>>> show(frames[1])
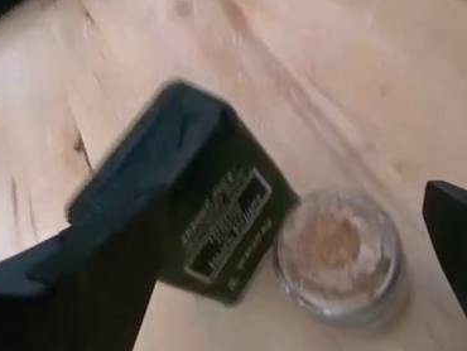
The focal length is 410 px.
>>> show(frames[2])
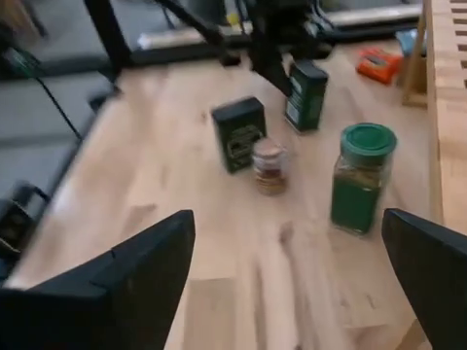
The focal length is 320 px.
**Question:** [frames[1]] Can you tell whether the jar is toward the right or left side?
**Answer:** right

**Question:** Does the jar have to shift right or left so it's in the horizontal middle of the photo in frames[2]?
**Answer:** left

